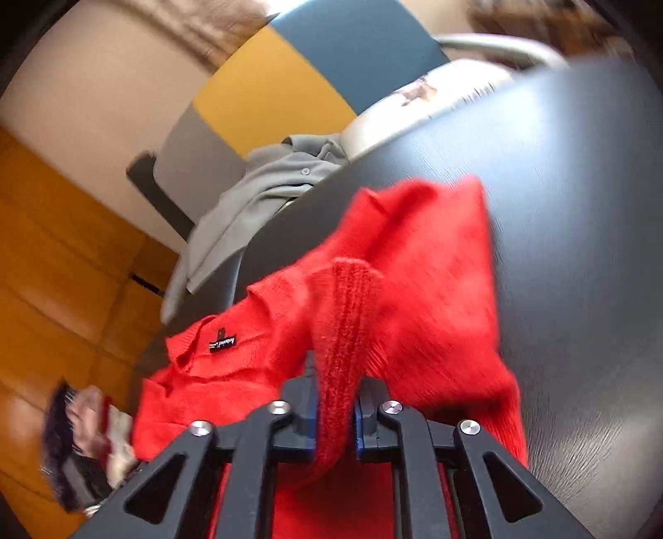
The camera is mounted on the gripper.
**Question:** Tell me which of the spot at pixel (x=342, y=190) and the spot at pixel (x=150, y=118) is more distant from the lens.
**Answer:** spot at pixel (x=150, y=118)

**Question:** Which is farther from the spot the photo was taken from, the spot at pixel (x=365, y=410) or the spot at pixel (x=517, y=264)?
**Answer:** spot at pixel (x=517, y=264)

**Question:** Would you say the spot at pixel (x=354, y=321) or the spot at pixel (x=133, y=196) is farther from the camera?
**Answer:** spot at pixel (x=133, y=196)

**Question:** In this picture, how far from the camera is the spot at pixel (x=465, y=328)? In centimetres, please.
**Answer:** 10.2

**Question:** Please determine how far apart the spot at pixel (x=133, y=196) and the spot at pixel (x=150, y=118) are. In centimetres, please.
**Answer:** 46.3

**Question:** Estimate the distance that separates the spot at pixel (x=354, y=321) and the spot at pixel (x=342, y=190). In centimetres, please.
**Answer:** 25.5

